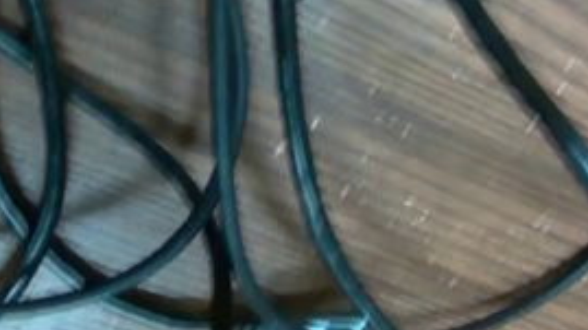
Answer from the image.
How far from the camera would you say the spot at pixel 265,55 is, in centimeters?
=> approx. 16.5 cm
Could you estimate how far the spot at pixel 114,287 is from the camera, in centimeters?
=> approx. 17.2 cm
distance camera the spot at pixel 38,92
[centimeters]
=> approx. 15.5 cm
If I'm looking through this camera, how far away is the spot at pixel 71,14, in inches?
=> approx. 6.0 in
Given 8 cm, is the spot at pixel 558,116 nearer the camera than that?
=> no
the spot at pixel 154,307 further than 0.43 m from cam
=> no
